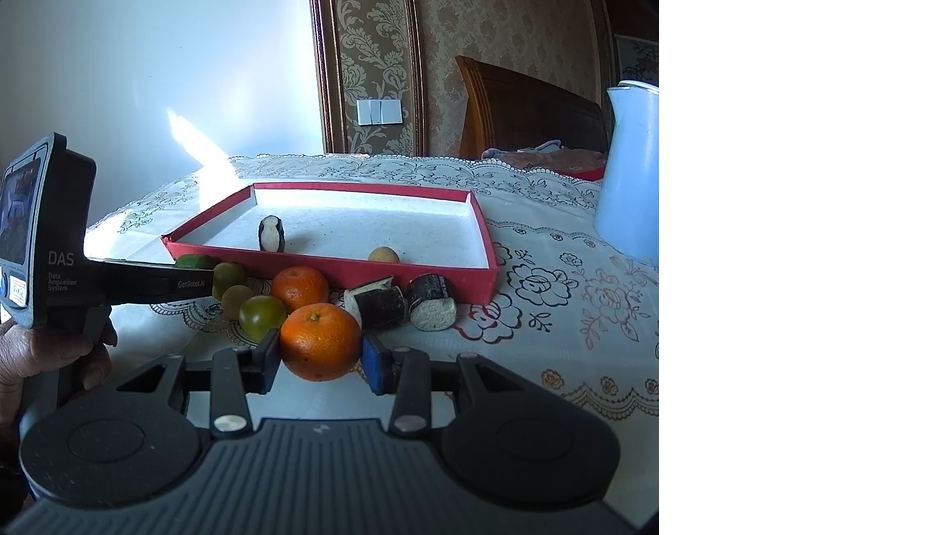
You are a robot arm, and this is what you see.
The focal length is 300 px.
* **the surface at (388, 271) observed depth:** 0.226 meters
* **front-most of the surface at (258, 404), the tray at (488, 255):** The surface at (258, 404)
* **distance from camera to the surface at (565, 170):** 0.932 meters
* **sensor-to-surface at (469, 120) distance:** 1.078 meters
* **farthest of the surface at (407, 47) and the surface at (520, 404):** The surface at (407, 47)
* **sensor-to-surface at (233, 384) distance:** 0.072 meters
